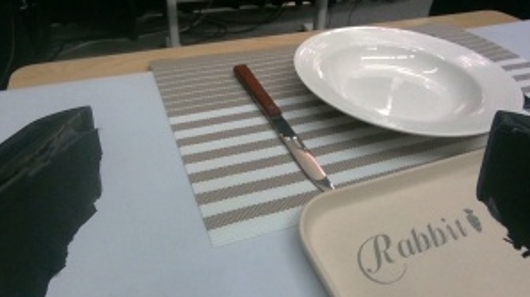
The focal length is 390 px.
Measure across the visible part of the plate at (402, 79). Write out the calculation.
True size ≈ 20.8 cm
Opposite edges: (295, 53), (521, 110)
Size in the image = sqrt((521 - 295)^2 + (110 - 53)^2) = 233 px
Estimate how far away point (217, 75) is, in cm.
42.8
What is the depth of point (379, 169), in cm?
31.0
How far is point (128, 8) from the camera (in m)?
1.639
